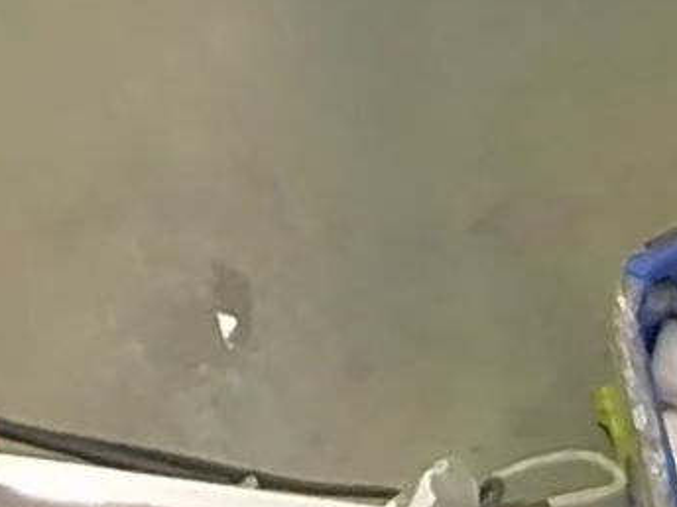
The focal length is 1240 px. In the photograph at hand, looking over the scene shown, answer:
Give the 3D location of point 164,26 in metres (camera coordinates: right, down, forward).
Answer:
(-0.226, -0.297, 1.615)

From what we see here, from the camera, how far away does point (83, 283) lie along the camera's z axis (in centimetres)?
148.6

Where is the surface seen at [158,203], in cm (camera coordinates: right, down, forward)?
(-21.8, -6.3, 152.7)

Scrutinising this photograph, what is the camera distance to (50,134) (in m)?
1.57

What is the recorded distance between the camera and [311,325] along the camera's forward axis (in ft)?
4.74

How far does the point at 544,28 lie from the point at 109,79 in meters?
0.56

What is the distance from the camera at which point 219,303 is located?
147.1cm

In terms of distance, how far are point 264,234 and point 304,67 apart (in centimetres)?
23.4

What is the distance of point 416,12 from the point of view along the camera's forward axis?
1584mm

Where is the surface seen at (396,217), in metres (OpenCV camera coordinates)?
(0.070, -0.045, 1.488)

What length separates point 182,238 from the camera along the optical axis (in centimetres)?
150.5

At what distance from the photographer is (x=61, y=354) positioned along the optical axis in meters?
1.45

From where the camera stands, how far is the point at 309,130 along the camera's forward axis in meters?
1.54

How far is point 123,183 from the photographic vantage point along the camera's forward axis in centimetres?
153.8

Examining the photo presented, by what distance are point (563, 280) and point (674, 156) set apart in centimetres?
21.5
